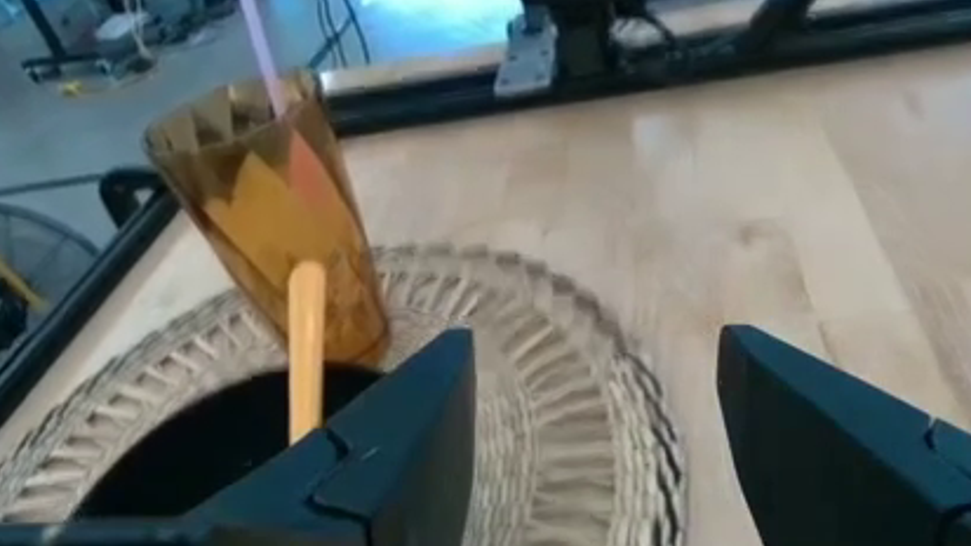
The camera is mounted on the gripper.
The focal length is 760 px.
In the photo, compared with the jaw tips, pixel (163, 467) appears lower.
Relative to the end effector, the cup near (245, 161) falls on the left.
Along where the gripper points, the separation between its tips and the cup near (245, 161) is 239 mm.
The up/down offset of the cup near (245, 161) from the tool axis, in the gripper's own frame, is 37 mm down.
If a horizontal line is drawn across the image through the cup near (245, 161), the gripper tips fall below it.
